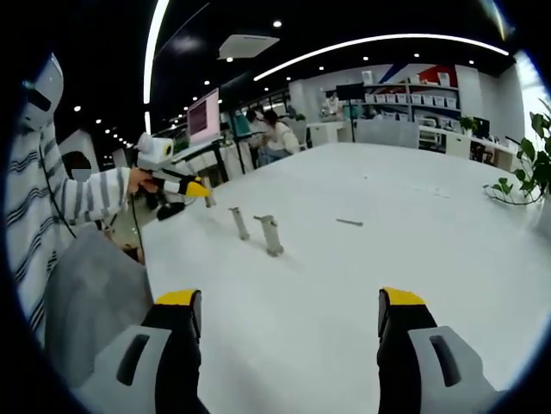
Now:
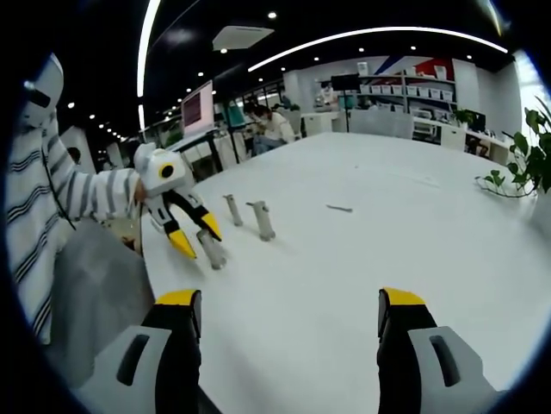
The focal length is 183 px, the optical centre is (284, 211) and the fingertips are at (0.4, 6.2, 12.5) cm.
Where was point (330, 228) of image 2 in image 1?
[339, 242]
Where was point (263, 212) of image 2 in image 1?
[272, 227]
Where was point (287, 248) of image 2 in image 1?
[296, 263]
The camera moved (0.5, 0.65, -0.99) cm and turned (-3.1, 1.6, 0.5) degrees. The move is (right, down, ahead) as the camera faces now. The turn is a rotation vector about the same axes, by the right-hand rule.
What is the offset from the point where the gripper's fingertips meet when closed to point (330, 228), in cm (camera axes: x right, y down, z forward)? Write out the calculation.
Same point in image 1: (339, 242)
Lens distortion: small
With the camera's turn undone = (339, 242) rotated by (3.1, -1.6, -0.5) degrees = (333, 231)
Parallax in x = 333 - 330 = 3 px, too small to triangulate
Depth by eye ~ 29.9 cm
Right of the camera ~ 7.7 cm
Down from the camera ~ 2.8 cm
Offset = (right, down, depth) - fingertips = (7.7, 2.8, 29.9) - (0.4, 6.2, 12.5) = (7.3, -3.4, 17.4) cm
Would closing now pinch that exact spot? no
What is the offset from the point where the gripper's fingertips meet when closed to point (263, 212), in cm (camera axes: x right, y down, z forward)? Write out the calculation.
Same point in image 1: (272, 227)
Lens distortion: small
With the camera's turn undone = (272, 227) rotated by (3.1, -1.6, -0.5) degrees = (267, 217)
Parallax in y = 217 - 212 = 5 px, too small to triangulate
Depth by eye ~ 27.3 cm
Right of the camera = (x - centre x) * depth / focal length = (263 - 284) * 27.3 / 183 = -3.1 cm
Down from the camera = (y - centre y) * depth / focal length = (212 - 211) * 27.3 / 183 = 0.1 cm
Offset = (right, down, depth) - fingertips = (-3.1, 0.1, 27.3) - (0.4, 6.2, 12.5) = (-3.5, -6.1, 14.8) cm
Would closing now pinch that exact spot? no
